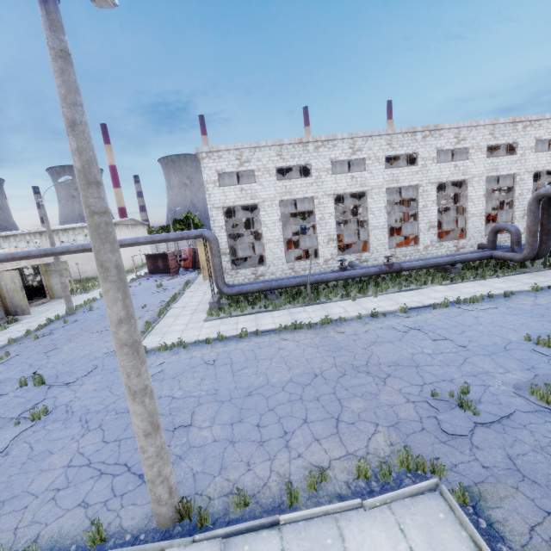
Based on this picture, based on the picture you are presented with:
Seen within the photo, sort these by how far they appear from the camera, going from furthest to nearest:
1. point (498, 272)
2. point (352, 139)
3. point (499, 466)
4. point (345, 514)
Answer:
point (352, 139), point (498, 272), point (499, 466), point (345, 514)

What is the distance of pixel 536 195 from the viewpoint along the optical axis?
16500mm

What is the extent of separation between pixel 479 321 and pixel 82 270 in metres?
48.0

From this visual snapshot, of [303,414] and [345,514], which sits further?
[303,414]

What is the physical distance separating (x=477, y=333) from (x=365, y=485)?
8556mm

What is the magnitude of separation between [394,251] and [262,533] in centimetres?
2278

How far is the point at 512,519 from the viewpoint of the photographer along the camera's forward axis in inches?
180

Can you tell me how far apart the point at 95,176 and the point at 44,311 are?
2739cm

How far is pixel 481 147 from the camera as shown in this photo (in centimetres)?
2312

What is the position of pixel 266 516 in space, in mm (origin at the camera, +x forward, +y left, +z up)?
(5102, 167, -4456)

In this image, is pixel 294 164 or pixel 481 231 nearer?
pixel 294 164

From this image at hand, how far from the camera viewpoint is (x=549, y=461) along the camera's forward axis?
216 inches

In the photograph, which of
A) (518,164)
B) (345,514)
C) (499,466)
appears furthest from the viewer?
(518,164)

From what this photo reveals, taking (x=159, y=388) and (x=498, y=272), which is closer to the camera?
(x=159, y=388)

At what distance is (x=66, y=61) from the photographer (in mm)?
3771

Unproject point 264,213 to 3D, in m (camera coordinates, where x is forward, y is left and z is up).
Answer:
(22.09, 0.86, 5.01)

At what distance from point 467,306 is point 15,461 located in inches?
714

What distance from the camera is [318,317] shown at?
1486 cm

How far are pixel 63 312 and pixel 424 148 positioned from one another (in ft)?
108

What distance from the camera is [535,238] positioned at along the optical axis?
17125 mm

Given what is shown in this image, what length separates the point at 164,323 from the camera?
55.7 ft

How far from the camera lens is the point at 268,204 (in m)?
22.0

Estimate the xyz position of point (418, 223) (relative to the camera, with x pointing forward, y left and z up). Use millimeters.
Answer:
(23812, -12390, 4502)
